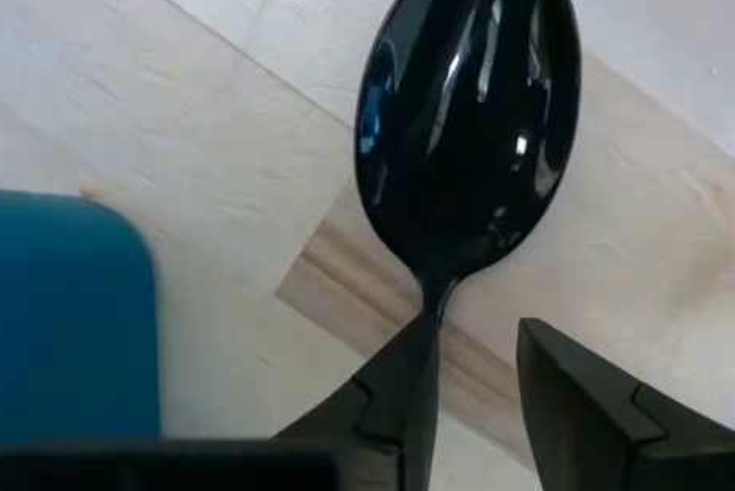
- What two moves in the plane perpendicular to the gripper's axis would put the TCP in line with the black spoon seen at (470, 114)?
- To line the gripper up with the black spoon seen at (470, 114) in its own frame, it should move 0.3 centimeters to the left and 4.5 centimeters up.
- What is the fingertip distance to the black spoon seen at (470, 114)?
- About 4.6 centimeters from the black spoon seen at (470, 114).
